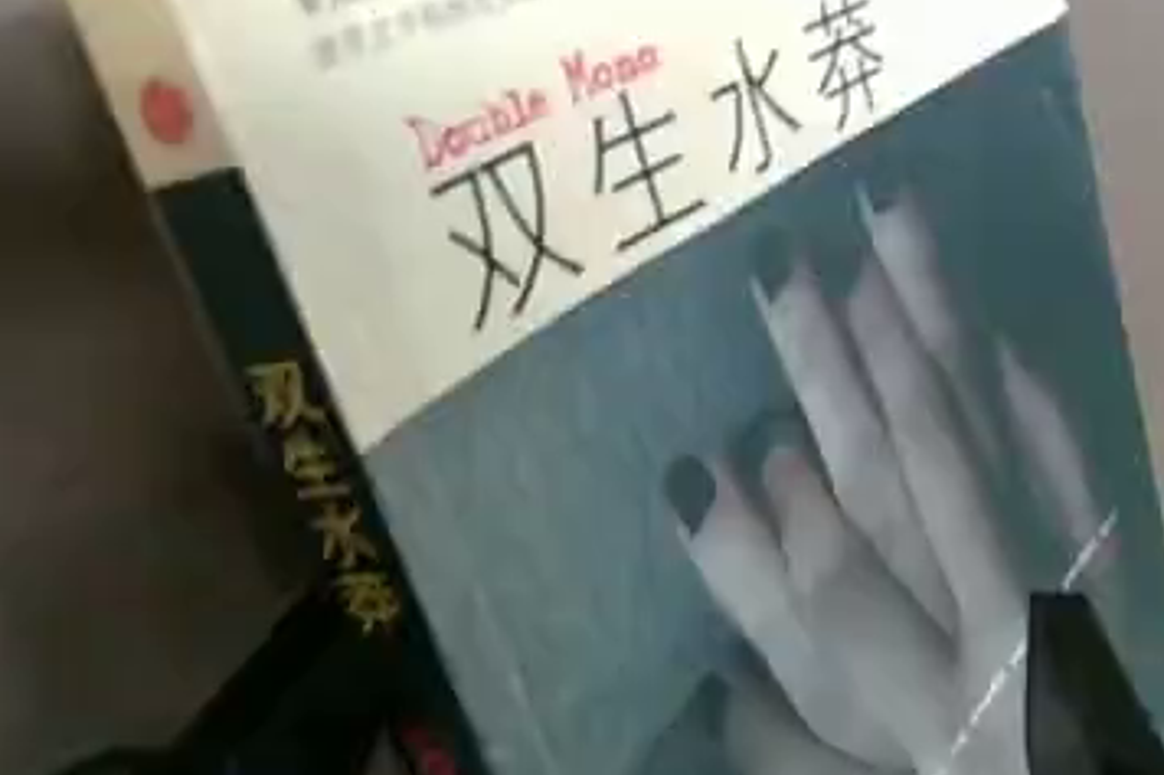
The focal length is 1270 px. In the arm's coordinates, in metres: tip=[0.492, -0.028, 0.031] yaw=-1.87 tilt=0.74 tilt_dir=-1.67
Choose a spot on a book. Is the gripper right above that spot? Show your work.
Book: at (619, 184)
Where the gripper would land: (707, 622)
Error right in the image ≈ -0.012 m
Error up in the image ≈ 0.054 m
Image right, in the arm's axes = (cos(yaw), sin(yaw)) = (cos(-1.87), sin(-1.87)) = (-0.295, -0.956)
Image up, in the arm's axes = (-sin(yaw), cos(yaw)) = (0.956, -0.295)
Move = error right × image right + error up × image up = -0.012 × (-0.295, -0.956) + 0.054 × (0.956, -0.295) = (0.055, -0.004) m
New position = tip + move = (0.492, -0.028) + (0.055, -0.004) = (0.547, -0.032) m
Distance to move = √(0.055² + (-0.004)²) = 0.055 m
Lined up (within 0.02 m)? 0.055 ≥ 0.02, so no
